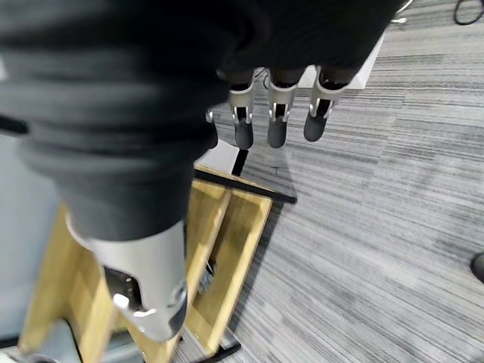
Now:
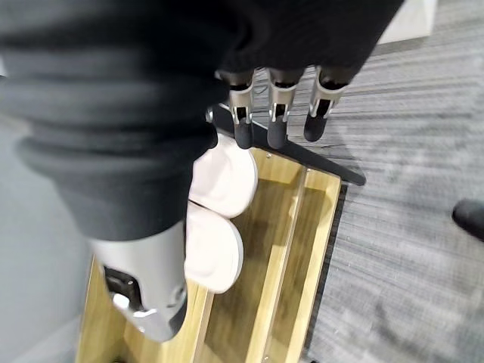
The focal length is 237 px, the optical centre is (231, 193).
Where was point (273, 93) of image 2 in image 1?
on the gripper
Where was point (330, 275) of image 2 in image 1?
[259, 274]
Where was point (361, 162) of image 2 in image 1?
[296, 185]
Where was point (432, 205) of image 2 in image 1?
[338, 229]
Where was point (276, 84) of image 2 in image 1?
on the gripper
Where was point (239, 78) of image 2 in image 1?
on the gripper
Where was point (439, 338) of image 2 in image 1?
[325, 334]
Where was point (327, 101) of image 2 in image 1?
on the gripper
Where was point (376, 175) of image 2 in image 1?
[305, 198]
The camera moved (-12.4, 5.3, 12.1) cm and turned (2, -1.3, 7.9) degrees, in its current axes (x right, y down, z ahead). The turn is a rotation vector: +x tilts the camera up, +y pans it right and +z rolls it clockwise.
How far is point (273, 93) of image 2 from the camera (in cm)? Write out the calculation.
Same point in image 1: it moves with the camera, so can't triangulate
Depth by eye ≈ 13.9 cm
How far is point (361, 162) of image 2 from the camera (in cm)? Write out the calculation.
Same point in image 1: (296, 185)
Lens distortion: small
With the camera's turn undone = (296, 185) rotated by (-2, 1.3, -7.9) degrees = (301, 184)
Shift in x = 301 - 361 = -60 px
Pixels from centre = 301 - 231 = 70 px
Depth = (focal length × move right - pixels from centre × move ahead) / shift = (237 × (-12.4) - 70 × 12.1) / (-60) = (-2938.8 - 847) / (-60) = -3785.8 / (-60) = 63.1 cm
